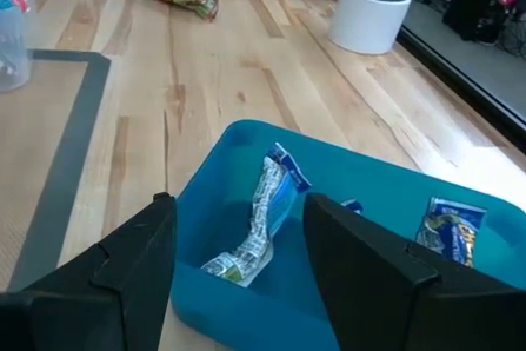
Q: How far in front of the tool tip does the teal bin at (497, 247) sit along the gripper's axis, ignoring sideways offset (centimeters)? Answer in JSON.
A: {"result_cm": 9.2}
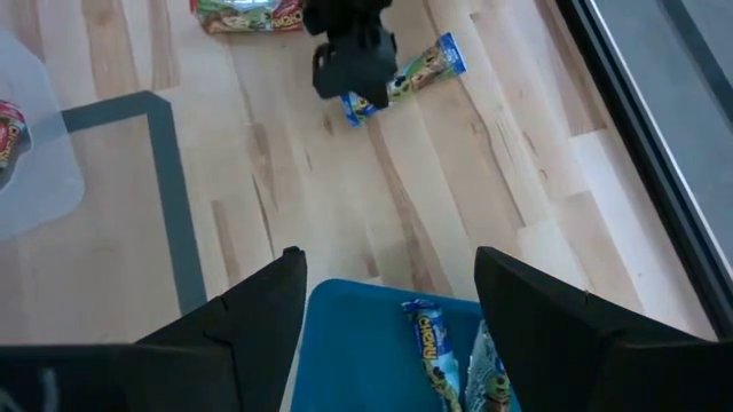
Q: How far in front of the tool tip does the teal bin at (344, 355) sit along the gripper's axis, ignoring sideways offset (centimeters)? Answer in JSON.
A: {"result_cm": 15.9}
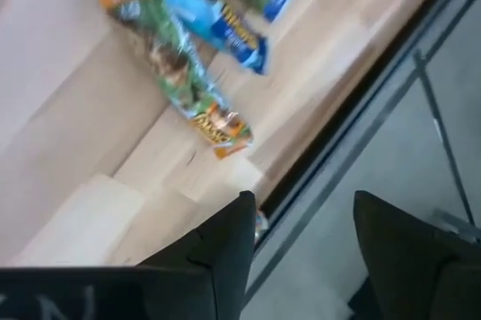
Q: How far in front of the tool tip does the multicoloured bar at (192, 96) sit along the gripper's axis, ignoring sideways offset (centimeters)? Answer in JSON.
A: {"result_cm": 10.0}
